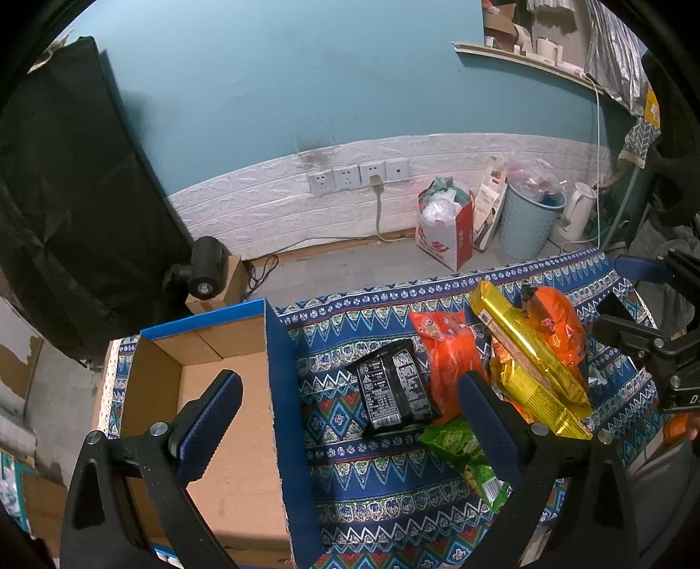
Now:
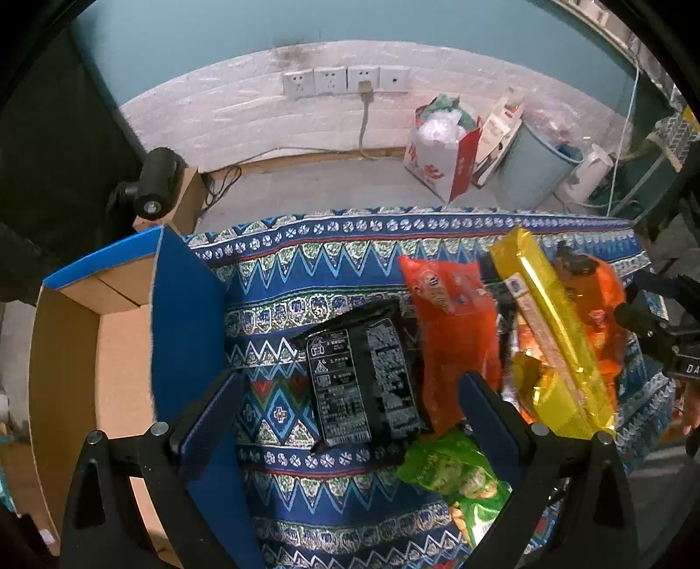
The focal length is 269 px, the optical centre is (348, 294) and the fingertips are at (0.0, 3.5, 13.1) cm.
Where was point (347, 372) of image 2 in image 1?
[382, 381]
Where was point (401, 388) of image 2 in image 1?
[417, 387]
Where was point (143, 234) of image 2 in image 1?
[245, 304]
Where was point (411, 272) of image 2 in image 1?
[416, 320]
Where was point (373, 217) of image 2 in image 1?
[391, 290]
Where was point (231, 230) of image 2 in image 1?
[295, 305]
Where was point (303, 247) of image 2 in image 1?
[348, 314]
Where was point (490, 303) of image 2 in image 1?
[469, 332]
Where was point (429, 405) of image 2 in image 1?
[437, 400]
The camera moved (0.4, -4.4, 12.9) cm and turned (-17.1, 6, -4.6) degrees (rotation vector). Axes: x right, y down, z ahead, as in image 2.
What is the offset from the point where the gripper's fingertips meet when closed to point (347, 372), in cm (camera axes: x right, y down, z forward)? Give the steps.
Same point in image 1: (382, 381)
Lens distortion: small
With the camera's turn undone = (382, 381) rotated by (17.1, -6, 4.6) degrees = (349, 299)
Disparity in y = 299 - 372 = -73 px
Pixels from centre = 299 - 294 = 5 px
Depth = (focal length · move down - pixels from centre · move ahead) / disparity = (269 · (-4.4) - 5 · 12.9) / (-73) = (-1183.6 - 64.5) / (-73) = -1248.1 / (-73) = 17.1 cm
Right of the camera ≈ -0.1 cm
Down from the camera ≈ 5.1 cm
Offset = (right, down, depth) - fingertips = (-0.1, 5.1, 17.1) - (0.0, 3.5, 13.1) = (-0.1, 1.6, 4.0) cm
Between the fingers? no
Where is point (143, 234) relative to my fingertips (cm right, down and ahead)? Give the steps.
Same point in image 1: (245, 304)
Lens distortion: too large to triangulate
Depth ≈ 15.2 cm
Right of the camera ≈ -15.1 cm
Down from the camera ≈ -4.4 cm
Offset = (right, down, depth) - fingertips = (-15.1, -4.4, 15.2) - (0.0, 3.5, 13.1) = (-15.1, -7.9, 2.1) cm
Between the fingers? no
